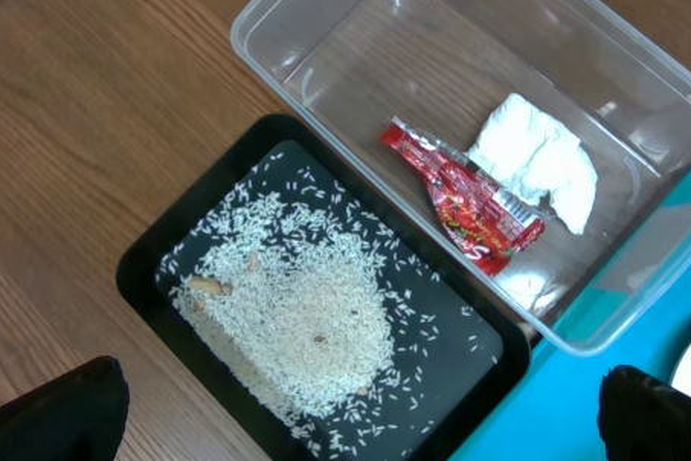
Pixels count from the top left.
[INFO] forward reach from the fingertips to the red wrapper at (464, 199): 10.4 in
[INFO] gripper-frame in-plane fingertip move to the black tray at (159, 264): 6.8 in left / 5.8 in down
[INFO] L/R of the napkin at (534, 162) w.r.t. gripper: right
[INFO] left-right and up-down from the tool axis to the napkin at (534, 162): 4.9 in right / 2.3 in down
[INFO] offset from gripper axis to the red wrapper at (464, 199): 2.9 in right / 3.2 in down
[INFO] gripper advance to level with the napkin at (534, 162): 10.9 in
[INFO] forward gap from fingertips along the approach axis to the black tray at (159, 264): 10.9 in
